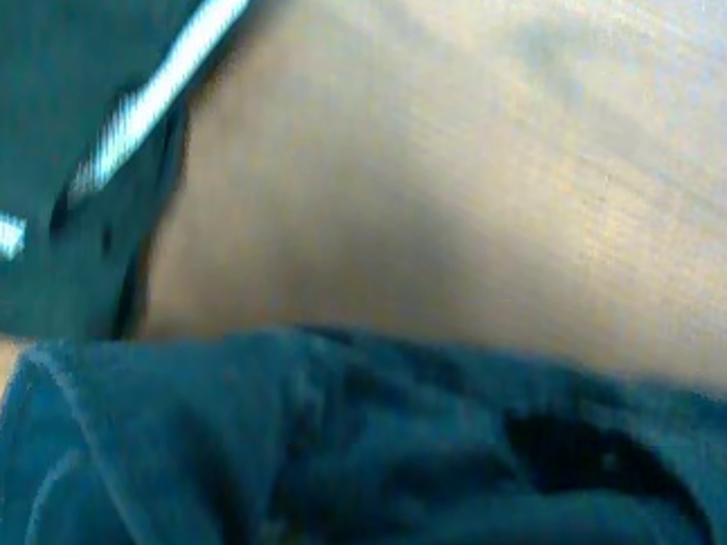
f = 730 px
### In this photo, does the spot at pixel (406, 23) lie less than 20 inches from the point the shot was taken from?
yes

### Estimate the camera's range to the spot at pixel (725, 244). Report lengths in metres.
about 0.311 metres

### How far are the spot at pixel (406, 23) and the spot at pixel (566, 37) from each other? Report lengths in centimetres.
about 7.3 centimetres

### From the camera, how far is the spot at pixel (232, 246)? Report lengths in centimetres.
about 24.6 centimetres

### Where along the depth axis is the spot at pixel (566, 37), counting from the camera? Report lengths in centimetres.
about 33.9 centimetres

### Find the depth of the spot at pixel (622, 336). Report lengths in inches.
about 10.9 inches

